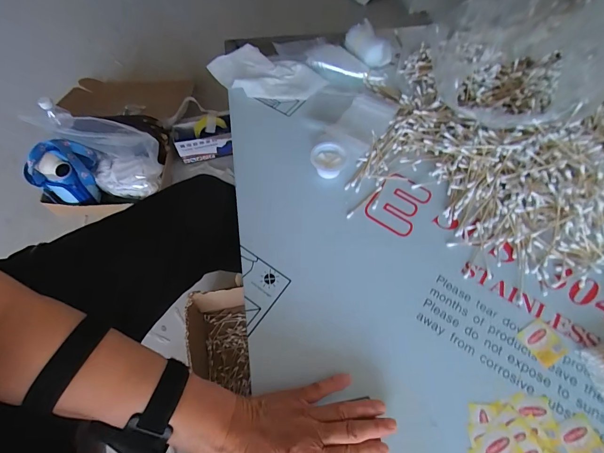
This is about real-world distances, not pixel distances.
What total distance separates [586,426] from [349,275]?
0.940 feet

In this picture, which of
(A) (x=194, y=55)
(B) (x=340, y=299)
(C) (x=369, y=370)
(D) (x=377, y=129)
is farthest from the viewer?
(A) (x=194, y=55)

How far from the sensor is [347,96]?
0.531 metres

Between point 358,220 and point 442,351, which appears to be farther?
point 358,220

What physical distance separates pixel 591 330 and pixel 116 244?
0.595 metres

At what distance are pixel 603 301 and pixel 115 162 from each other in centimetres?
102.9

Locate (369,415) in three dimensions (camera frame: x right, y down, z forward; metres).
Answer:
(0.066, 0.185, 0.313)

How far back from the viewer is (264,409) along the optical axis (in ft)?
0.979

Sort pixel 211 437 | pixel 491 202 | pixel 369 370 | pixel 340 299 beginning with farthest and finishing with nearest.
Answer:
pixel 491 202 → pixel 340 299 → pixel 369 370 → pixel 211 437

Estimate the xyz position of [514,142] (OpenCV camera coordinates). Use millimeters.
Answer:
(286, -113, 430)

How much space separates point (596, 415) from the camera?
340mm

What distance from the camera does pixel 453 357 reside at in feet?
1.189

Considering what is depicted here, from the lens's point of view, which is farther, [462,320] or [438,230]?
[438,230]

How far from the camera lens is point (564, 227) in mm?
402

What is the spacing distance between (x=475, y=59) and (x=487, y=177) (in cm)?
19.2

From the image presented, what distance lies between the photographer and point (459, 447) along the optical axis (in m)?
0.323

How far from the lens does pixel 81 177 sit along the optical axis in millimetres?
817

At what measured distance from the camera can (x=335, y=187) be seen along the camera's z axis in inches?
18.24

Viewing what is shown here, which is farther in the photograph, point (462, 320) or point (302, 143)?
point (302, 143)

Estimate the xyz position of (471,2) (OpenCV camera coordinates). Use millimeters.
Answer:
(298, -394, 563)

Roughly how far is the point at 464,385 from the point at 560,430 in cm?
9.9

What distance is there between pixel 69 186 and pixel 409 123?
83.4 centimetres

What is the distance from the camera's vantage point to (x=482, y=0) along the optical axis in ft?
1.854
